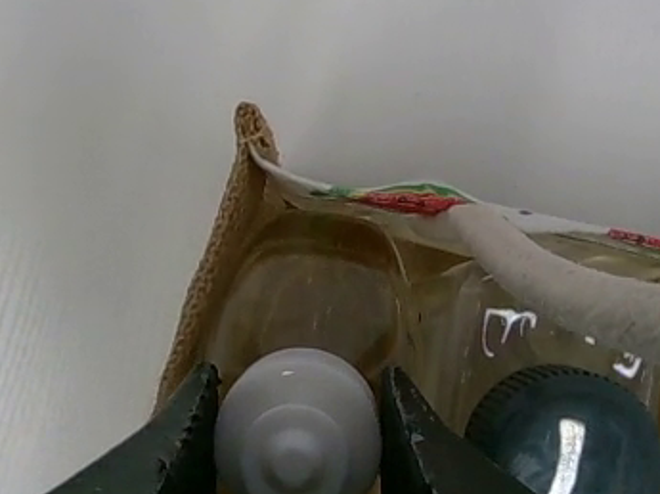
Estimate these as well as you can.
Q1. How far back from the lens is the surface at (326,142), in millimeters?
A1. About 323 mm from the camera.

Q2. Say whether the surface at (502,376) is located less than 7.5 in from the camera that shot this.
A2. Yes.

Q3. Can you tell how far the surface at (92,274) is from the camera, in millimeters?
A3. The surface at (92,274) sits about 315 mm away.

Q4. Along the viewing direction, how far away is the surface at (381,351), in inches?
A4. Somewhere near 6.3 in.

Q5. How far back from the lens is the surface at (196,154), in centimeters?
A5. Roughly 32.1 cm from the viewpoint.

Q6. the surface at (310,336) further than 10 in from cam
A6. No.

